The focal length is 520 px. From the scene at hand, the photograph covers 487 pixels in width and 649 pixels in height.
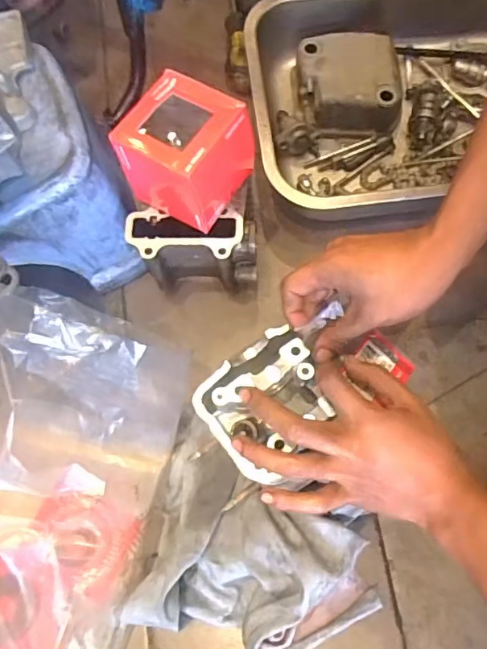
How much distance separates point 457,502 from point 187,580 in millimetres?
223

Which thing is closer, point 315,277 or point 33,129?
point 315,277

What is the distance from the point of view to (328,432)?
33.9cm

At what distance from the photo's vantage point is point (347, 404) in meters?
0.346

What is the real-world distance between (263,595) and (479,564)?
0.566ft

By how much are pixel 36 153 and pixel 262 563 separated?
365 mm

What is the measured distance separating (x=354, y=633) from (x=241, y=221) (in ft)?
1.178

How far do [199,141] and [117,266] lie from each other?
0.566 ft

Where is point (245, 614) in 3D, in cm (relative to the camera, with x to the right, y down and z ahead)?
(0.2, 23.5, 40.9)

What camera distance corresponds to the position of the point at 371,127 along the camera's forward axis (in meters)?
0.562

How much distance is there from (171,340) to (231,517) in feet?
0.577

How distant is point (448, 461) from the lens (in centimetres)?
33.6

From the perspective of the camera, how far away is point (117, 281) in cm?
52.8

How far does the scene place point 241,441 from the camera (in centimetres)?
36.9

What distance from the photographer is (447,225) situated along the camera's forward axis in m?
0.333

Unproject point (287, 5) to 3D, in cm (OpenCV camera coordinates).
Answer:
(4.9, -34.0, 56.6)

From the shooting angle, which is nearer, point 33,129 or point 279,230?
point 33,129

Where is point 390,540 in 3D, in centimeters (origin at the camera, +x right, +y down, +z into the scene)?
(12.9, 19.0, 43.4)

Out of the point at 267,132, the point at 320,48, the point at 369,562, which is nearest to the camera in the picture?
the point at 369,562

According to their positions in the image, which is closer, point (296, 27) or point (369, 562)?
point (369, 562)

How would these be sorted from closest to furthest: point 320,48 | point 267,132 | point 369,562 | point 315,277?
point 315,277 → point 369,562 → point 267,132 → point 320,48

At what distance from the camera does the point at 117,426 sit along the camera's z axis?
408 millimetres

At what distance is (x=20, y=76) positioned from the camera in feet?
1.504
